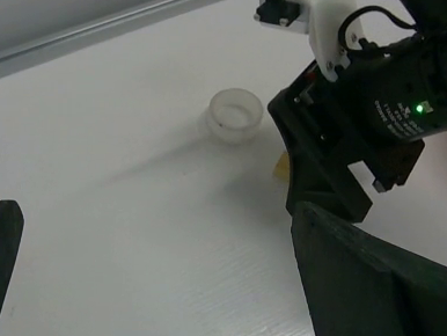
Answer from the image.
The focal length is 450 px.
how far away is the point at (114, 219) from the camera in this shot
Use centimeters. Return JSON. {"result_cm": 37.3}
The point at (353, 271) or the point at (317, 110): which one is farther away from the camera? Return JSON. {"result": "point at (317, 110)"}
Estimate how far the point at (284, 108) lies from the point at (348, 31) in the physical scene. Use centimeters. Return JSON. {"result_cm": 6.4}
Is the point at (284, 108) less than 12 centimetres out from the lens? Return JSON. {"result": false}
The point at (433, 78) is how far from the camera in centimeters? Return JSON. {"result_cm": 24.9}
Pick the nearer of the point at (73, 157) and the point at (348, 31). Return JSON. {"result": "point at (348, 31)"}
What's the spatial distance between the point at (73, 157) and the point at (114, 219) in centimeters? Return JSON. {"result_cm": 7.3}
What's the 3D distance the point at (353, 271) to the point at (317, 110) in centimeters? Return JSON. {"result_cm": 20.6}
